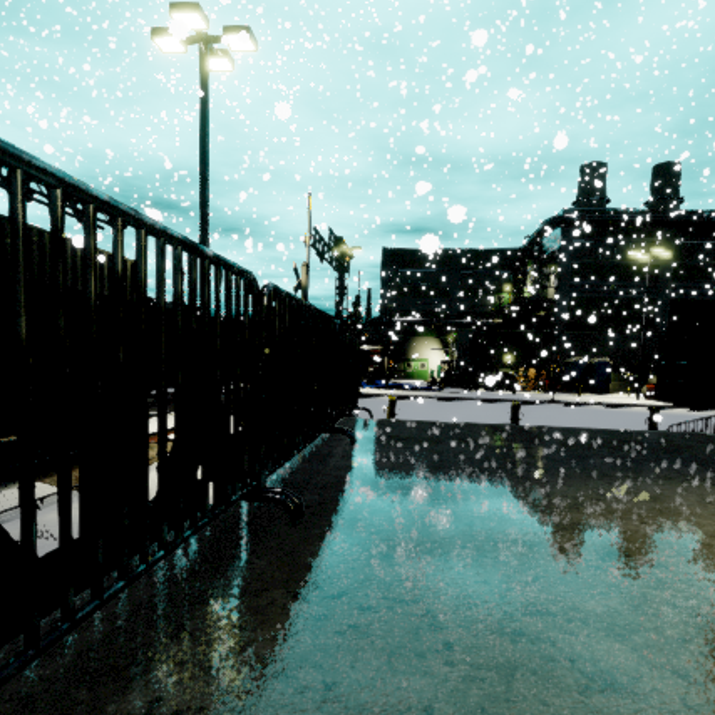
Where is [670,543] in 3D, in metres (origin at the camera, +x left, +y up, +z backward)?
(-1.22, -0.73, -2.01)

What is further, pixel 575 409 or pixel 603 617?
pixel 575 409

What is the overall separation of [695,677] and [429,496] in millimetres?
1572

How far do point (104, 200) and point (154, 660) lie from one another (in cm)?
97

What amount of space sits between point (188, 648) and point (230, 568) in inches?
18.7

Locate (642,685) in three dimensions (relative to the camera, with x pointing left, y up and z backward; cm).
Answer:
(-61, -70, -107)

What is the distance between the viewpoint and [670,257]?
145 ft

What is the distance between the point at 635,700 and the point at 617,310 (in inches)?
1925

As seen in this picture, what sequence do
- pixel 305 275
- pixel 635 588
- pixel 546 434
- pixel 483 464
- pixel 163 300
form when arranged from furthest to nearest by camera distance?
pixel 305 275 → pixel 546 434 → pixel 483 464 → pixel 635 588 → pixel 163 300

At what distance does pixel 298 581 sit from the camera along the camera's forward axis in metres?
1.55

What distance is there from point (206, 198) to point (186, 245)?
1345 cm

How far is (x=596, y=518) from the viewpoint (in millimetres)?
2323

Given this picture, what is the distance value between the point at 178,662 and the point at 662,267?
5072 centimetres

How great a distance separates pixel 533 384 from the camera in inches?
1711

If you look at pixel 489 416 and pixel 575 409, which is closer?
pixel 489 416

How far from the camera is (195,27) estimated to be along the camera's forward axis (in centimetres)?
1346

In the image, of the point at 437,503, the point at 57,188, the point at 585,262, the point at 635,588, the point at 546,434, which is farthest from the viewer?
the point at 585,262

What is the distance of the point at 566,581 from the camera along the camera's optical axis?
5.27 ft

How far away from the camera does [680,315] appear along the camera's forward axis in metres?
44.4

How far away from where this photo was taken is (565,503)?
257 centimetres

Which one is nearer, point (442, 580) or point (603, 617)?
point (603, 617)

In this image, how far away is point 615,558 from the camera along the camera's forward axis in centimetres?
183

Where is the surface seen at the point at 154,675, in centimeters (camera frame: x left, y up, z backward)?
(42, -67, -106)
